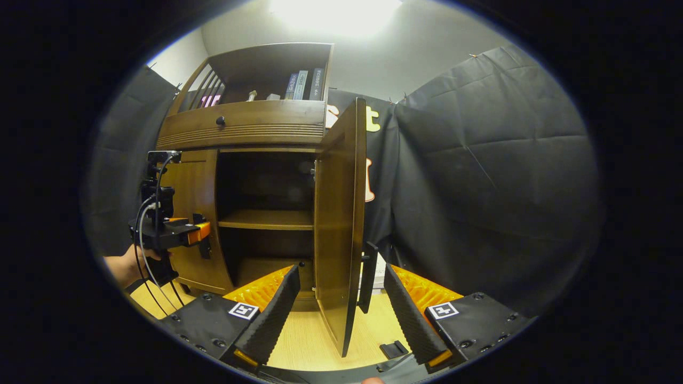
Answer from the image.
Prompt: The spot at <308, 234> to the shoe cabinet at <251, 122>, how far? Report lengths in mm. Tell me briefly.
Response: About 690 millimetres.

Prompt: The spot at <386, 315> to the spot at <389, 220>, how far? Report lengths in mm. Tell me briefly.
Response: About 748 millimetres.

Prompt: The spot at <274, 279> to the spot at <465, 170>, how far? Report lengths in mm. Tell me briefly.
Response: About 826 millimetres.

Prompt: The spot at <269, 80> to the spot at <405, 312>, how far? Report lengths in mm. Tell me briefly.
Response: About 1030 millimetres.

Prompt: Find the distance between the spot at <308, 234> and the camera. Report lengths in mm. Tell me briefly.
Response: 882 millimetres, roughly.

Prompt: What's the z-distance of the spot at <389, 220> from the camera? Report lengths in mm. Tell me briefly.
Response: The depth is 1120 millimetres.

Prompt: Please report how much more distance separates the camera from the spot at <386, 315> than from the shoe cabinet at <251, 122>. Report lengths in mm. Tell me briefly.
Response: 93 millimetres.

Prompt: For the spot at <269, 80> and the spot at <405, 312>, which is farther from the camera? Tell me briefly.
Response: The spot at <269, 80> is further away.

